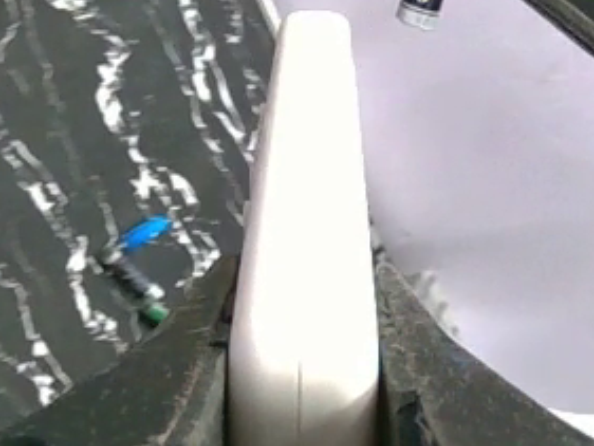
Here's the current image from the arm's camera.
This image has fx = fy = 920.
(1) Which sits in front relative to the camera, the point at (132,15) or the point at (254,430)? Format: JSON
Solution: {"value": "point at (254,430)"}
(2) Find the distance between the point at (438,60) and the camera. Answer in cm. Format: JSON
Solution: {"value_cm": 79.9}
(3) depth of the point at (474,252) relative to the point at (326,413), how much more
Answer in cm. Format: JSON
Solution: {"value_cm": 77.3}
